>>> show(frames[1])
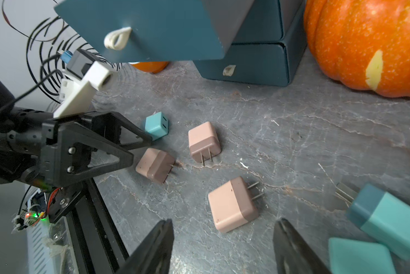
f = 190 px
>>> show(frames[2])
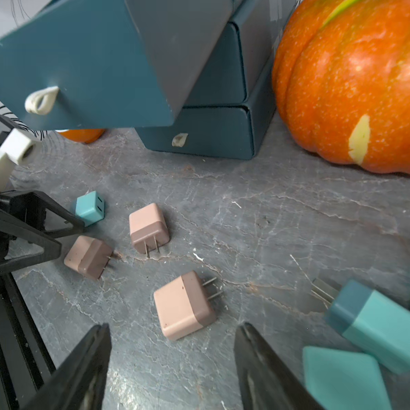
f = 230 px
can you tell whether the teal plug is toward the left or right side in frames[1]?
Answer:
Right.
